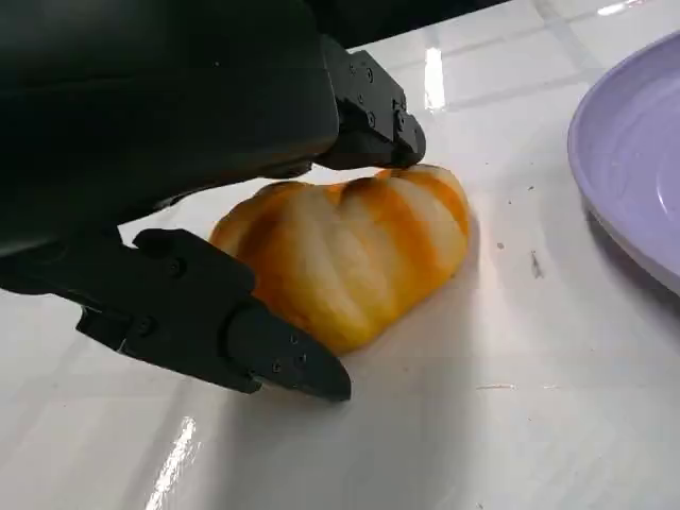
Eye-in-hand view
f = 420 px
Given the surface at (614, 194) and the surface at (633, 426), return the one closer to the camera.

The surface at (633, 426)

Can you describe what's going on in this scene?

A black gripper has its two fingers positioned around a lumpy orange and cream object on a shiny white surface. Part of a purple dish is visible at the right edge. The white surface has a few small marks and some bright reflections.

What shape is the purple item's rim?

Round and curved

I want to know how far the surface at (514, 397) is from the camera. No need to be exact. Write numbers in words.

Twelve centimetres

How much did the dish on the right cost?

I can't tell its price from a photo.

I want to know how far the bread at pixel (351, 249) is from the camera. No need to be exact. Write numbers in words.

Thirteen centimetres

What's the length of the vector from the bread at pixel (351, 249) to the surface at (614, 194)? No need to be exact. Write numbers in words.

Ten centimetres

